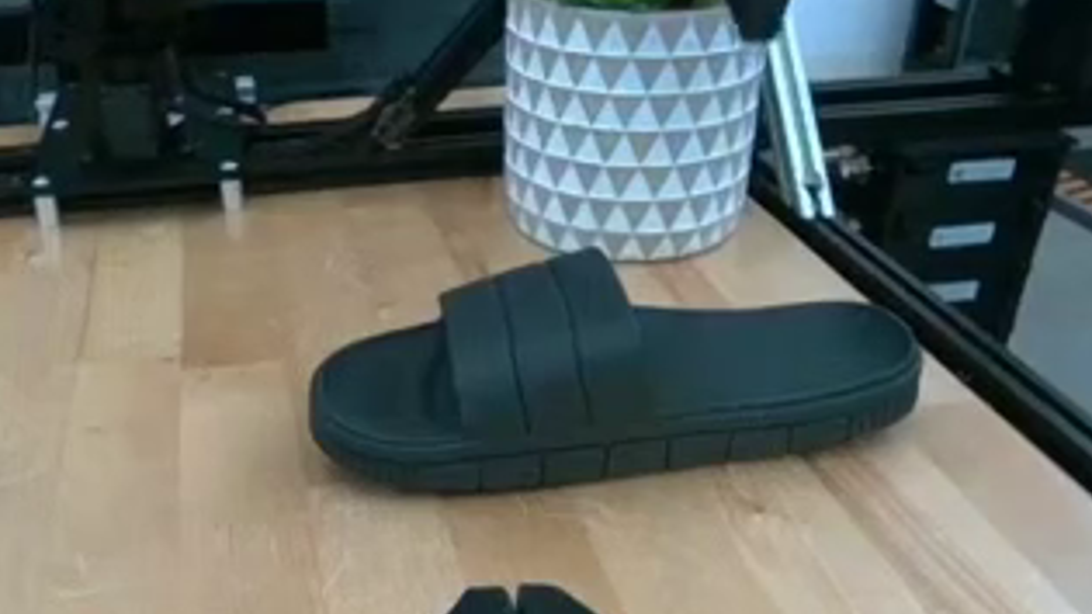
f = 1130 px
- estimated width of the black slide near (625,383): 0.087 meters.
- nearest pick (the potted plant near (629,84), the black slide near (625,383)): The black slide.
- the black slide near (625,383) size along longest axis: 0.242 meters.
